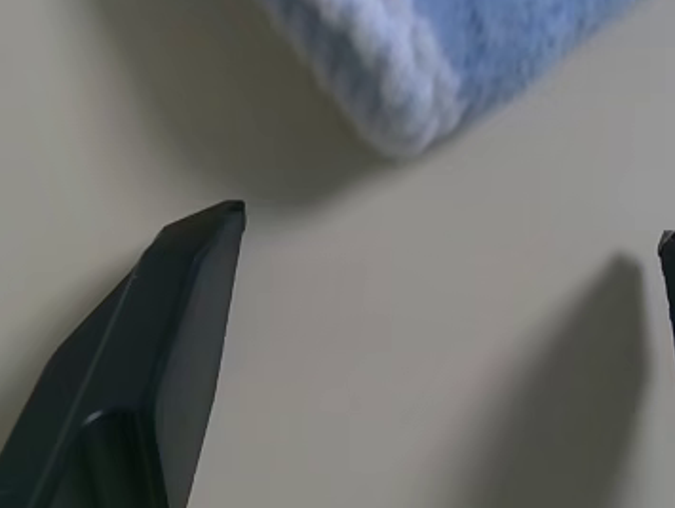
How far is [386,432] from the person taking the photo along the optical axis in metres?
0.130

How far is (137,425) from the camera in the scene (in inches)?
3.18

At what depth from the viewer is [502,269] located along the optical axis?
0.435ft

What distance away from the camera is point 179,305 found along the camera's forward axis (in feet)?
0.308

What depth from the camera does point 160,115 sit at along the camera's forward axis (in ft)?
0.443

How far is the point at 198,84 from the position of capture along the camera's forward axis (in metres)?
0.136

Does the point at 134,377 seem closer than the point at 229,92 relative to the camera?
Yes

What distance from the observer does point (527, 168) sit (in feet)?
0.439

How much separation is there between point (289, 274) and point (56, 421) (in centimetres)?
6.0

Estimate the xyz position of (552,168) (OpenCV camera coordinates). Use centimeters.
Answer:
(3.9, -1.6, 13.4)

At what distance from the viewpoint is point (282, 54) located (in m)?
0.137

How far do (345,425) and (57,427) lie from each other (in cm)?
6.1

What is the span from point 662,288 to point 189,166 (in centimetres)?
8.7

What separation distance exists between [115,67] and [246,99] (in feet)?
0.079

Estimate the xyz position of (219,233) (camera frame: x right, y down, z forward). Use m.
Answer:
(-0.017, -0.003, 0.111)

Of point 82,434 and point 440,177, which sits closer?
point 82,434

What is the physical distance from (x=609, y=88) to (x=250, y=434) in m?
0.090

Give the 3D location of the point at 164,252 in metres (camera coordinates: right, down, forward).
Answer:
(-0.023, 0.000, 0.104)

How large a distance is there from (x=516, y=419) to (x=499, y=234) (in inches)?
1.27

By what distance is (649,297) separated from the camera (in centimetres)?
13.2

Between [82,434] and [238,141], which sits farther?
[238,141]
